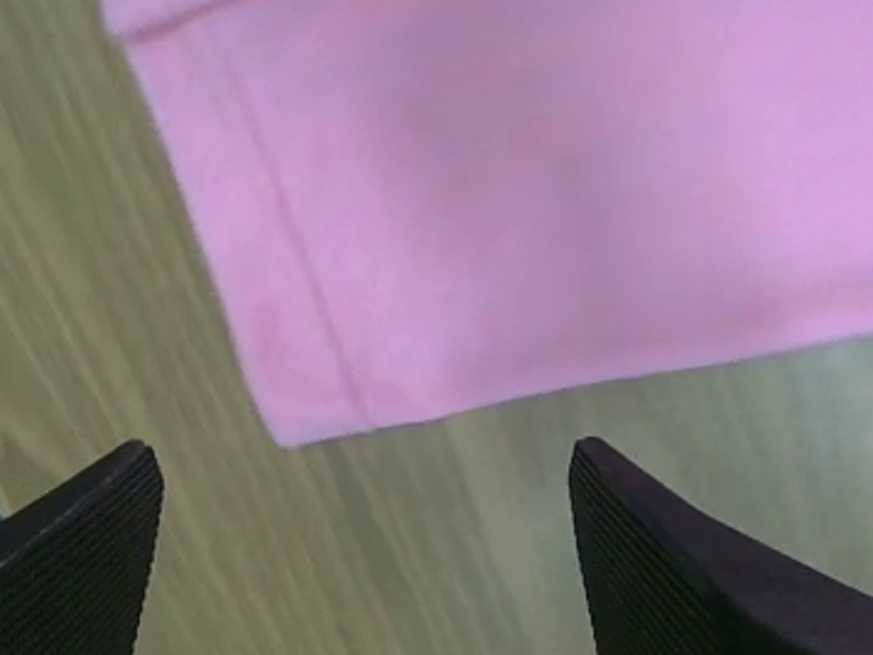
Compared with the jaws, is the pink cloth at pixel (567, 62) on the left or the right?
right
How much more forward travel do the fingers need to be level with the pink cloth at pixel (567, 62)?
9.6 cm
